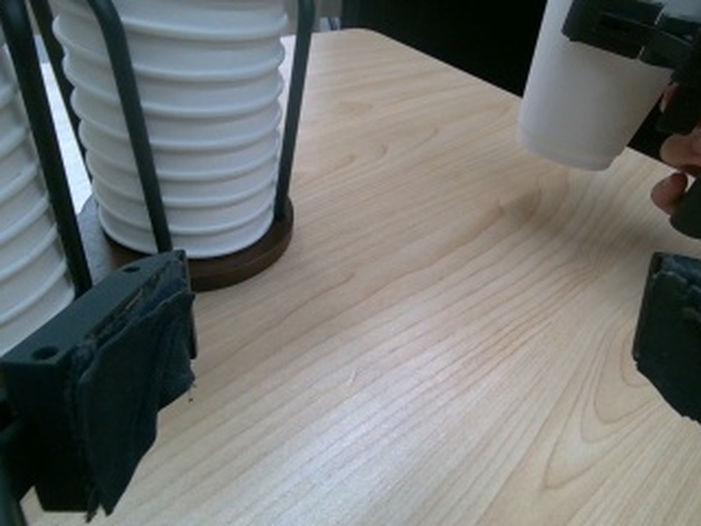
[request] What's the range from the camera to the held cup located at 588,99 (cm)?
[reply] 24.2 cm
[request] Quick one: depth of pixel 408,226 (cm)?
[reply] 28.8 cm
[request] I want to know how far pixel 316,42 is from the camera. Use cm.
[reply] 53.9 cm
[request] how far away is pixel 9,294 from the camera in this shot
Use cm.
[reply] 16.4 cm
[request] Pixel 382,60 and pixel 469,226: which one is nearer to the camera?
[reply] pixel 469,226
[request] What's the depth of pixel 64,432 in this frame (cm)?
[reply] 6.3 cm
